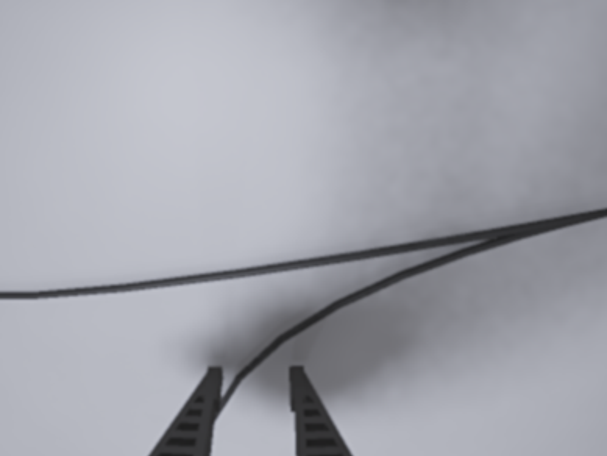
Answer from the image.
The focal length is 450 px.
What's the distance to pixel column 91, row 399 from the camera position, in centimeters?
18.0 cm.
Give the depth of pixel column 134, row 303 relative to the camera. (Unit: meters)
The camera is 0.156 m from pixel column 134, row 303.
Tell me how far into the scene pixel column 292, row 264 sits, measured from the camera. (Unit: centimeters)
It's roughly 14.7 cm from the lens.
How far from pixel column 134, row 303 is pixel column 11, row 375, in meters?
About 0.090 m.
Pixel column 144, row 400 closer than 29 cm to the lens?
Yes
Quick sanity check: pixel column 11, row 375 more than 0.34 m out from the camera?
No
